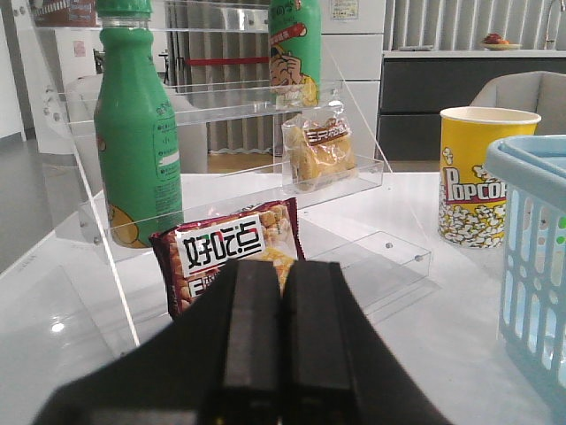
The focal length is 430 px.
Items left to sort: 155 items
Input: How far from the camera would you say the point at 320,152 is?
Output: It's about 494 millimetres away.
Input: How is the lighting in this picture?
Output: The scene is brightly and evenly lit, with the dark gripper standing out at the bottom.
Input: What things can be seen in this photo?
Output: There are green bottles, snack packets on a clear rack, a yellow popcorn tub, a light blue basket, and cabinets and seating in the background.
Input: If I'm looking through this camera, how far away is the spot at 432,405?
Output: The spot at 432,405 sits about 69 millimetres away.
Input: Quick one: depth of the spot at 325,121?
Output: Close to 503 millimetres.
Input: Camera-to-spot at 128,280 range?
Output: I'd say 525 millimetres.
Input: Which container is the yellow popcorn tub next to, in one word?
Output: Basket
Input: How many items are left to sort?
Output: 155 items
